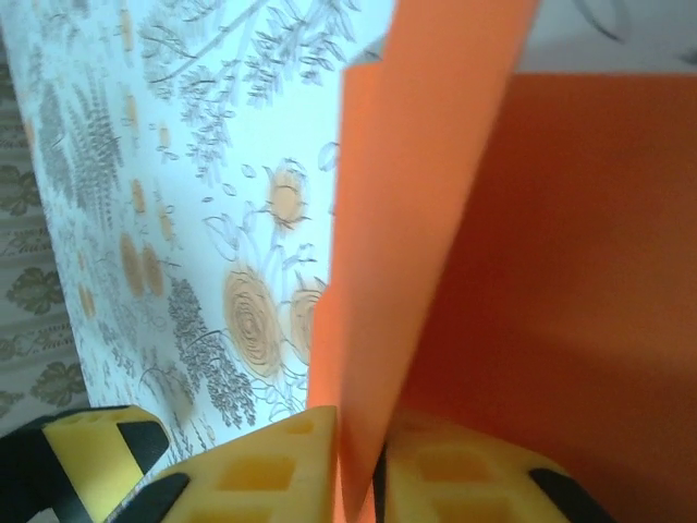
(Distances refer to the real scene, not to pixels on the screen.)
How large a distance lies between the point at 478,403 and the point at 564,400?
0.017 meters

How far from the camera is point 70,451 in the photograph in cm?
21.1

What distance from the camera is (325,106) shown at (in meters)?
0.100

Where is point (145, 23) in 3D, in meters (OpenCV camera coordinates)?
(-0.083, -0.096, 0.169)

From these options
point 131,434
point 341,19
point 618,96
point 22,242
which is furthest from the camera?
point 22,242

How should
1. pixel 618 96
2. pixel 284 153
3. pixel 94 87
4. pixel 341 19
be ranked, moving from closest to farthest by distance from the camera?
pixel 618 96 < pixel 341 19 < pixel 284 153 < pixel 94 87

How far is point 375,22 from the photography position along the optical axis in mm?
84

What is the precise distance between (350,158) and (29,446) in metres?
0.230

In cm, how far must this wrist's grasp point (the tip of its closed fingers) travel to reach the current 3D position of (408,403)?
1.2

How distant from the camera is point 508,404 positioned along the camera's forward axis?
0.253 feet

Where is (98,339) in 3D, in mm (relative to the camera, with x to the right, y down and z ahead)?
(-244, 75, 407)

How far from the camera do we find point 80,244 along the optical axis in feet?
1.229

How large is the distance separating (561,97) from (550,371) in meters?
0.043

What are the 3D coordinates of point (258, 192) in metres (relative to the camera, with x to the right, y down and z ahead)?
(-0.028, -0.021, 0.130)

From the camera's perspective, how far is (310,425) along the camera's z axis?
0.258 feet

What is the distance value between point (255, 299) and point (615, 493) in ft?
0.364

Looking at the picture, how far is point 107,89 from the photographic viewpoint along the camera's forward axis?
0.225 metres

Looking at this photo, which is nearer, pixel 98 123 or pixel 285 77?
pixel 285 77

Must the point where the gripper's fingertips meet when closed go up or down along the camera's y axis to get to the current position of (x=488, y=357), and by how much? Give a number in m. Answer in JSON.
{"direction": "up", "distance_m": 0.018}

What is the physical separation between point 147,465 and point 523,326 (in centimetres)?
21.1

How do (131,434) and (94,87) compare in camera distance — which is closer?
(131,434)

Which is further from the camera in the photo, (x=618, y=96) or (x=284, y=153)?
(x=284, y=153)

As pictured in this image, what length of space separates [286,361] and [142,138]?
13.4 cm

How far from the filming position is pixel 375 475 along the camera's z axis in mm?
77

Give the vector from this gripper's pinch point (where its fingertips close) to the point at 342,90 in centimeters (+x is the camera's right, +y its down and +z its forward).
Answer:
(-0.3, -7.3, 0.1)

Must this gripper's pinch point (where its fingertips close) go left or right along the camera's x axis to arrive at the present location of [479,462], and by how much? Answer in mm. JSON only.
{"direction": "right", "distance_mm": 19}

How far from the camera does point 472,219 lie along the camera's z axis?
0.075 meters
